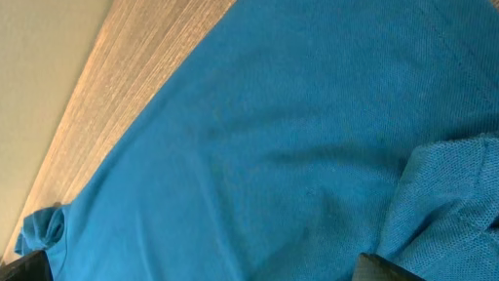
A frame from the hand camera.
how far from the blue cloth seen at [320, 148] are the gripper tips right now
It's 0.14 m.
